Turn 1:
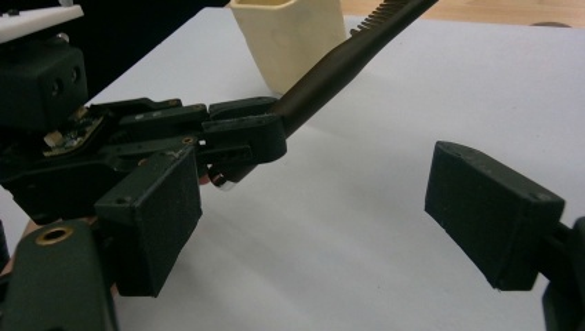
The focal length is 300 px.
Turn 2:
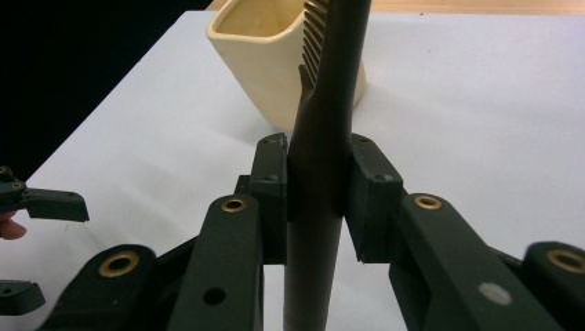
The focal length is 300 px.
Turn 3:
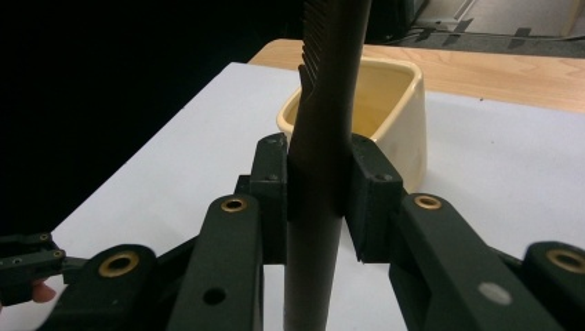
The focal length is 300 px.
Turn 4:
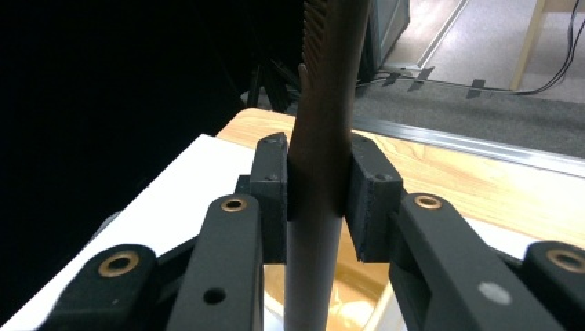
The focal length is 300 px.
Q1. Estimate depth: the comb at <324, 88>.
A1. 83 mm.

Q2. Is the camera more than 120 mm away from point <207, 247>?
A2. nope

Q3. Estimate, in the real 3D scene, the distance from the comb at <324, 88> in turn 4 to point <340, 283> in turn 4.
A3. roughly 249 mm

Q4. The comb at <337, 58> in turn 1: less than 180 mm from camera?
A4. yep

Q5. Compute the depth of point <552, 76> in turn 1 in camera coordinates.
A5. Depth: 259 mm.

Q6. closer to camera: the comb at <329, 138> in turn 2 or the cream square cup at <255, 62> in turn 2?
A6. Going with the comb.

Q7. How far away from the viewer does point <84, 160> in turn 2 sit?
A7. Point <84, 160> in turn 2 sits about 389 mm away.

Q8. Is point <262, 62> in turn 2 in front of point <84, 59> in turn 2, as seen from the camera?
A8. yep

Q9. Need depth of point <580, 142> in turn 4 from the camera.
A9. About 1065 mm from the camera.

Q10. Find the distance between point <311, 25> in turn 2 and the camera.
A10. About 83 mm.

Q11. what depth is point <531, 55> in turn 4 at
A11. Point <531, 55> in turn 4 sits about 1418 mm away.

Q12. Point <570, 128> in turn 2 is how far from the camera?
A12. Approximately 196 mm.

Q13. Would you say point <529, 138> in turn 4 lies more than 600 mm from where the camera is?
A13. yep

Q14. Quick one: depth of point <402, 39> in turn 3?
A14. About 1562 mm from the camera.

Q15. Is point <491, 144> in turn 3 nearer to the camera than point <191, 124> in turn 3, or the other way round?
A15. Should be point <491, 144> in turn 3.

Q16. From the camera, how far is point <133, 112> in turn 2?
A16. 407 mm from the camera.

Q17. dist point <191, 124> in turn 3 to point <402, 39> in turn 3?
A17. approx 1456 mm

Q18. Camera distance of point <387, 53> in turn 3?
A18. It's about 431 mm away.

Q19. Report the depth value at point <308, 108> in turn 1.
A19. About 153 mm.

